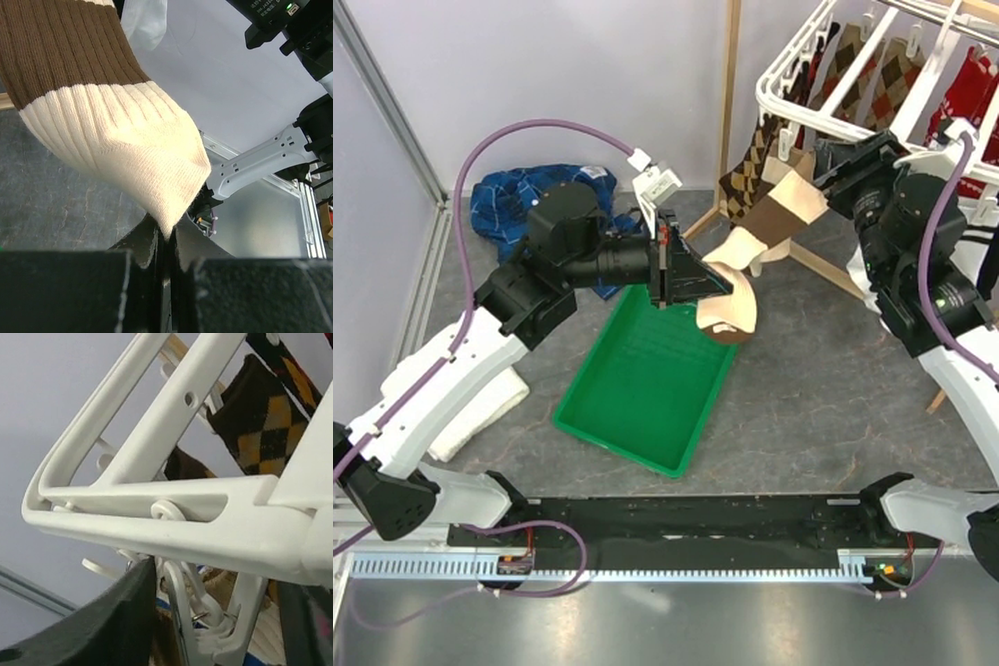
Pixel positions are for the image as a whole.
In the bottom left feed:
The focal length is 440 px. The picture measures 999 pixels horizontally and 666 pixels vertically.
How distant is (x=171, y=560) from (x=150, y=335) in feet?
0.523

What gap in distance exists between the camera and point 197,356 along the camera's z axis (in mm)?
173

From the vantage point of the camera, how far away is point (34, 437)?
2.283 ft

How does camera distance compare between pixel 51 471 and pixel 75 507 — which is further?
pixel 51 471

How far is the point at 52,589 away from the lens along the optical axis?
0.998 m

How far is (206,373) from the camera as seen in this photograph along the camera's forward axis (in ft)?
0.572

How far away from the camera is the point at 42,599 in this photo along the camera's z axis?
99.2 centimetres

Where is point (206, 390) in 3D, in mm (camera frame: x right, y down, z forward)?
(16, -43, 176)

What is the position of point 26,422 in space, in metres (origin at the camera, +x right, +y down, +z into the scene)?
(-0.201, -0.111, 0.677)

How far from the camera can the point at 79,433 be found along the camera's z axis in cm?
23.5

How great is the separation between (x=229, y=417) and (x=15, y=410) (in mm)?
462

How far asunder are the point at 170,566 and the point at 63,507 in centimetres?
8.2

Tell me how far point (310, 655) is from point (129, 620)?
0.043 metres

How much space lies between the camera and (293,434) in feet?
1.010

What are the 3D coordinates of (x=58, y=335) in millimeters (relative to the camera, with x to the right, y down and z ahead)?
(-132, -202, 572)

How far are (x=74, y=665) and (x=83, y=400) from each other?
59.3cm

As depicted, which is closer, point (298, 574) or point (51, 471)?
point (298, 574)

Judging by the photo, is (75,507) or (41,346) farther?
(41,346)

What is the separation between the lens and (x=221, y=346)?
0.176m

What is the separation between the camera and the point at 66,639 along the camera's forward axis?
0.283 feet

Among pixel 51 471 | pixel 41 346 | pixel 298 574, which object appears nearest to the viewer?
pixel 298 574

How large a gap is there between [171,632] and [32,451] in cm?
62.3

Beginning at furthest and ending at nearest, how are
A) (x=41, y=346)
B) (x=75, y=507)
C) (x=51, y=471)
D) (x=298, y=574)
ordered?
(x=41, y=346)
(x=51, y=471)
(x=75, y=507)
(x=298, y=574)
